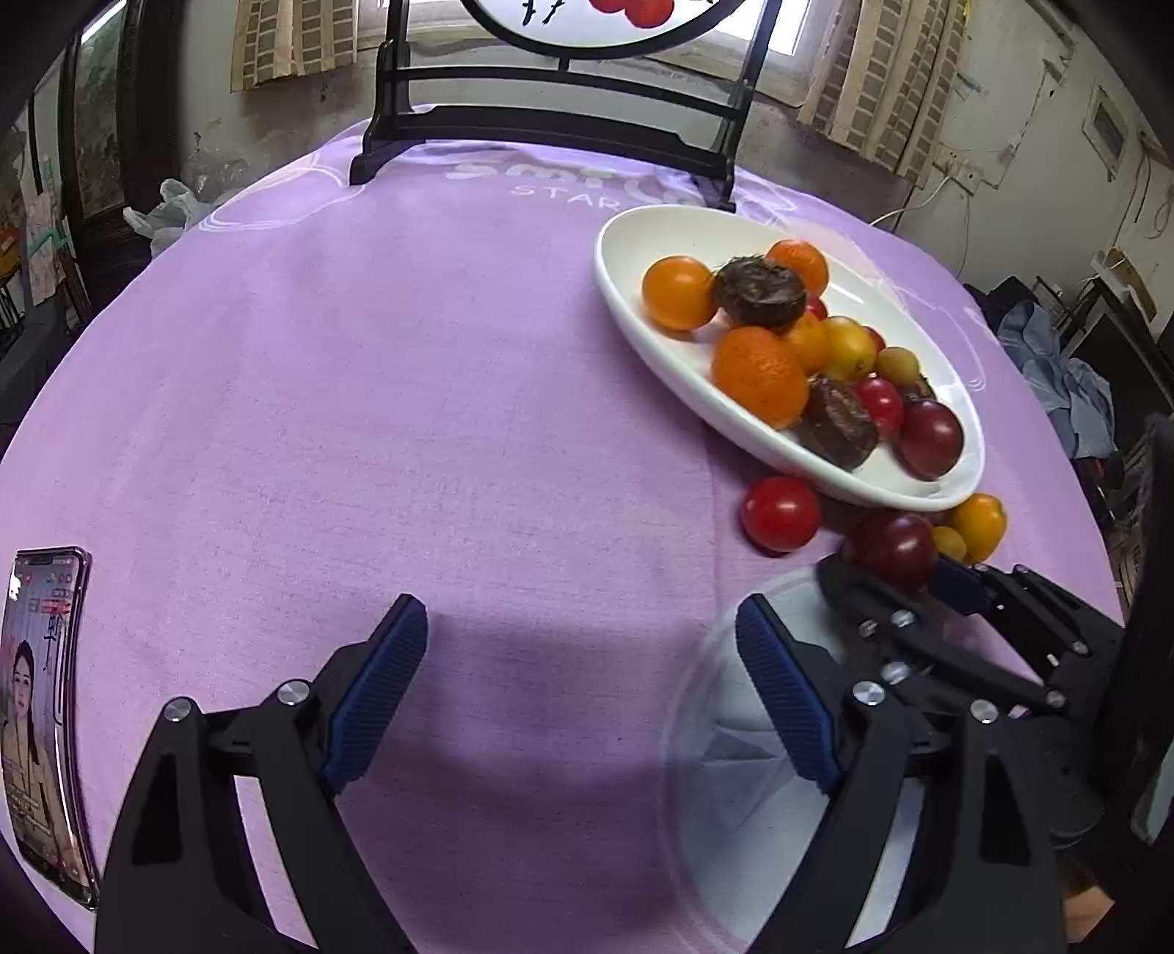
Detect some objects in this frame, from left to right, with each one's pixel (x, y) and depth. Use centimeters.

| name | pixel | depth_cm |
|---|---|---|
| black metal stand | [394, 128] | 32.5 |
| white oval plate | [632, 241] | 23.7 |
| dried brown mushroom | [759, 290] | 16.7 |
| red cherry tomato | [780, 514] | 14.6 |
| dried brown mushroom | [834, 424] | 16.6 |
| red cherry tomato | [883, 402] | 18.1 |
| red cherry tomato | [929, 442] | 17.1 |

